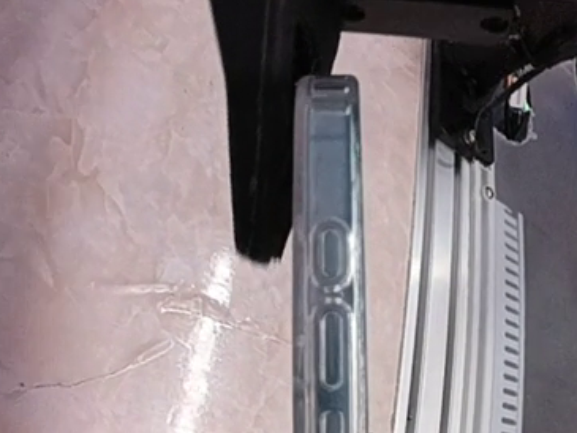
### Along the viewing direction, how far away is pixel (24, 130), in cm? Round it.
24 cm

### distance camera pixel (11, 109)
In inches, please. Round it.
9 in

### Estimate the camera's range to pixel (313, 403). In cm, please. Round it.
8 cm

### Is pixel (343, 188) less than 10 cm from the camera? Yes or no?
yes

